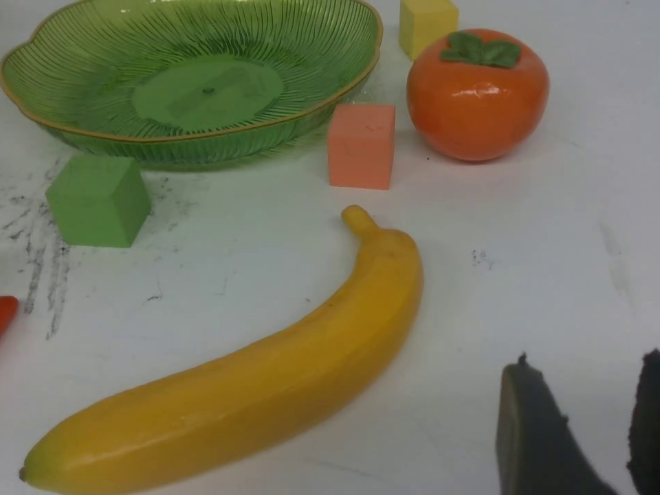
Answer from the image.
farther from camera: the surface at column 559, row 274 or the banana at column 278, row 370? The surface at column 559, row 274
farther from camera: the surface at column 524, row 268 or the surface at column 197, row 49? The surface at column 197, row 49
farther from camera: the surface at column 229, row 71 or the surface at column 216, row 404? The surface at column 229, row 71
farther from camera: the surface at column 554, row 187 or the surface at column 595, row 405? The surface at column 554, row 187
